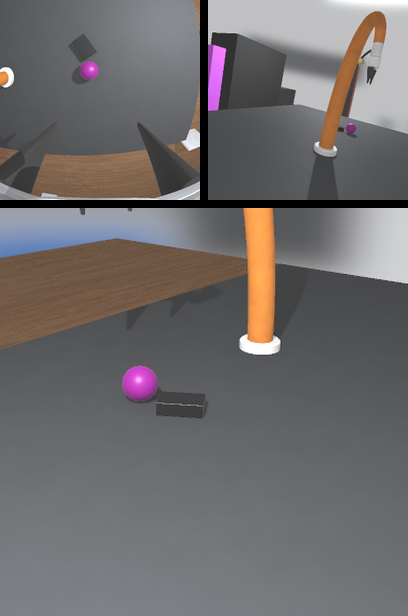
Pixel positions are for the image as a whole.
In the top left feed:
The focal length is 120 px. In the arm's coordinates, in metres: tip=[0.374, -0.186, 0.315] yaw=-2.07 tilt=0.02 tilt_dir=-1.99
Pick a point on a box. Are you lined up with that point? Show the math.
Box: at (84, 46)
Where the gripper would land: (96, 79)
Gap right in the picture ~ -0.039 m
Gap up in the picture ~ 0.118 m
Picture right, in the arm's axes = (cos(yaw), sin(yaw)) = (cos(-2.07), sin(-2.07)) = (-0.479, -0.878)
Picture up, in the arm's axes = (-sin(yaw), cos(yaw)) = (0.878, -0.479)
Move = gap right * picture right + gap up * picture up = -0.039 * (-0.479, -0.878) + 0.118 * (0.878, -0.479) = (0.122, -0.022) m
Target = tip + move = (0.374, -0.186) + (0.122, -0.022) = (0.496, -0.208) m
Length of the move = sqrt(0.122**2 + (-0.022)**2) = 0.124 m
Lined up (within 0.02 m)? 0.124 >= 0.02, so no
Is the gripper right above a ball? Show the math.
Ball: at (89, 70)
Where the gripper would land: (96, 79)
Gap right in the picture ~ -0.021 m
Gap up in the picture ~ 0.040 m
Picture right, in the arm's axes = (cos(yaw), sin(yaw)) = (cos(-2.07), sin(-2.07)) = (-0.479, -0.878)
Picture up, in the arm's axes = (-sin(yaw), cos(yaw)) = (0.878, -0.479)
Move = gap right * picture right + gap up * picture up = -0.021 * (-0.479, -0.878) + 0.040 * (0.878, -0.479) = (0.045, -0.001) m
Target = tip + move = (0.374, -0.186) + (0.045, -0.001) = (0.419, -0.187) m
Length of the move = sqrt(0.045**2 + (-0.001)**2) = 0.045 m
Lined up (within 0.02 m)? 0.045 >= 0.02, so no
